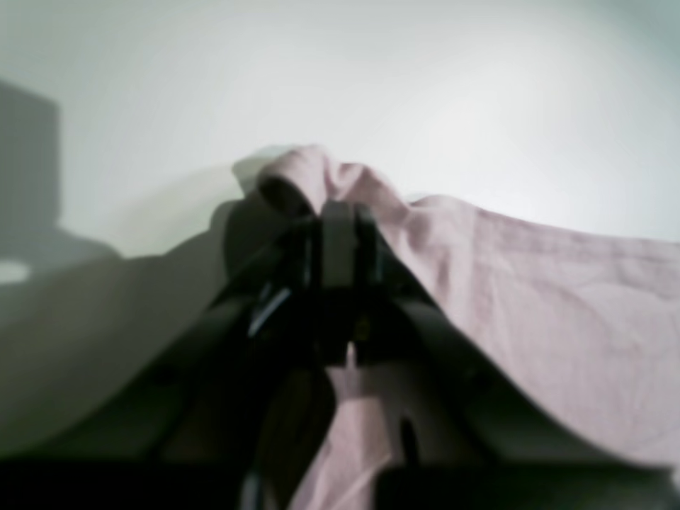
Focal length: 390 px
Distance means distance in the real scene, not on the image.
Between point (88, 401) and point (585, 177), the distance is 25.7 cm.
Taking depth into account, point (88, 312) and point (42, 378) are 2.2 cm apart.
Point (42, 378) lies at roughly 11.2 cm from the camera.
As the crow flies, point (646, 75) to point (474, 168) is 17.8 cm.
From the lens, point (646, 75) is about 26.2 cm away.
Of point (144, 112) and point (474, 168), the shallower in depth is point (144, 112).
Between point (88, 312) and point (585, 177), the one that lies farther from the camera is point (585, 177).
